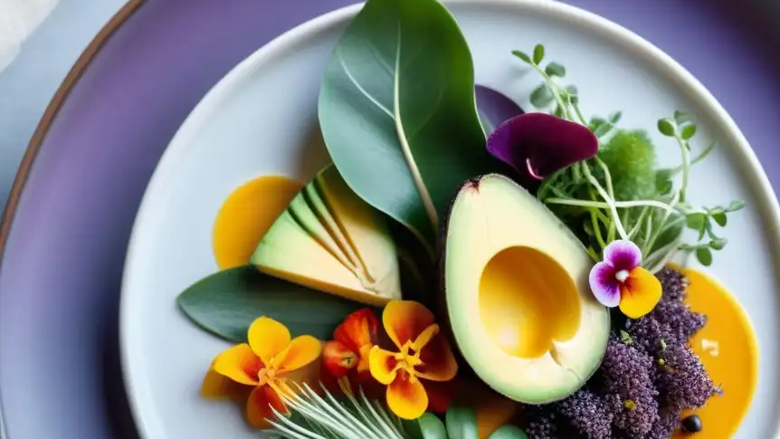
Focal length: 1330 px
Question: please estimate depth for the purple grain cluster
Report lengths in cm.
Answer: It's about 49.3 cm away.

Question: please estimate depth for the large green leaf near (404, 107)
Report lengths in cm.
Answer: It's about 50.9 cm away.

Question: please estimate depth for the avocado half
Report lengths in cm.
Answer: It's about 51.0 cm away.

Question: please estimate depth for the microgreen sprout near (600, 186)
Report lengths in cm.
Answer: It's about 50.6 cm away.

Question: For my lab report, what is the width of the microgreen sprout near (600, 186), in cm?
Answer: I'd put it at 6.2 cm.

